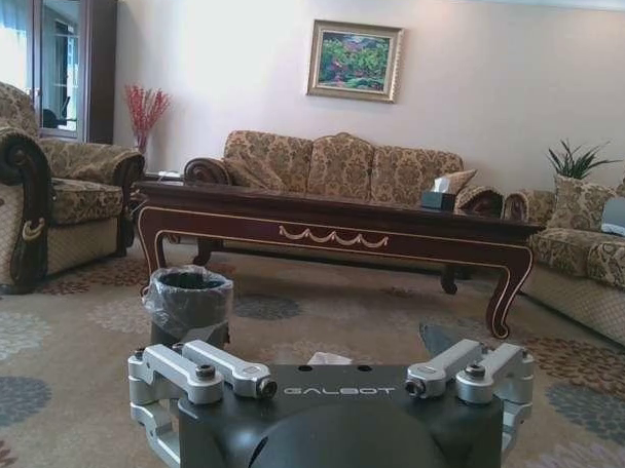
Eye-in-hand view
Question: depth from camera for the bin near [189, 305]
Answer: 107.2 cm, roughly.

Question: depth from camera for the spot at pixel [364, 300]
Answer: 206.2 cm, roughly.

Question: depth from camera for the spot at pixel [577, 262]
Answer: 190.3 cm, roughly.

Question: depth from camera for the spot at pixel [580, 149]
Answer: 357.6 cm, roughly.

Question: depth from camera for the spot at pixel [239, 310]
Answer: 171.5 cm, roughly.

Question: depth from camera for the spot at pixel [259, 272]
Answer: 241.1 cm, roughly.

